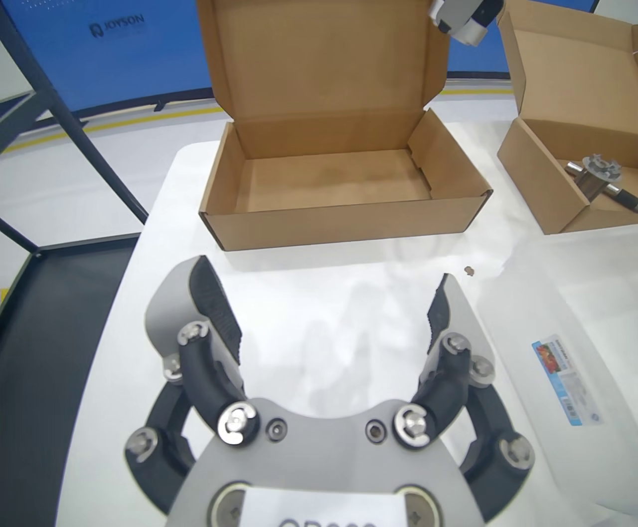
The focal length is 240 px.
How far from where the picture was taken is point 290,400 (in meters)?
0.202

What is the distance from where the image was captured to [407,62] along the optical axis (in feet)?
1.051

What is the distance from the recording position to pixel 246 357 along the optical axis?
0.738ft

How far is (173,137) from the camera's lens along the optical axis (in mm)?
1731

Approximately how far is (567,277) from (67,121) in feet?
2.529

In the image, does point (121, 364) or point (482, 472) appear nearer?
point (482, 472)

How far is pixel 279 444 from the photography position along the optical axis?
0.195 ft

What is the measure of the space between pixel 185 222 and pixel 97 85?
238.5 centimetres

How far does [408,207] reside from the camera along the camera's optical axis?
0.250m

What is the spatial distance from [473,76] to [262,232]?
2.743 metres

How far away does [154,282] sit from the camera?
0.279 metres

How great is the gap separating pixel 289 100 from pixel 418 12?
202 millimetres

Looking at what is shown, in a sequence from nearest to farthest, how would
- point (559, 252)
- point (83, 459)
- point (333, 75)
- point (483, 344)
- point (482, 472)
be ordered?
point (482, 472) → point (483, 344) → point (83, 459) → point (559, 252) → point (333, 75)

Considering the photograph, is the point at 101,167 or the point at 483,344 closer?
the point at 483,344

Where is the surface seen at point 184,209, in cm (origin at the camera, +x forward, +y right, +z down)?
(34.6, -19.2, -8.1)

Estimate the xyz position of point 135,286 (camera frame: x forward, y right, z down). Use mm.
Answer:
(279, -216, 26)

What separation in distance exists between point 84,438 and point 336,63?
513 millimetres

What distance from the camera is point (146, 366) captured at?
22.6cm

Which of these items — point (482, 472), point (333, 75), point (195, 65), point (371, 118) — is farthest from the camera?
point (195, 65)

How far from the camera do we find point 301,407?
0.199 m

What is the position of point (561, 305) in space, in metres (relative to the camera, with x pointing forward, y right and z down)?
(0.235, 0.262, 0.043)

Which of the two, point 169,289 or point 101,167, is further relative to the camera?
point 101,167

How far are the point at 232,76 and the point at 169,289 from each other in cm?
36.5
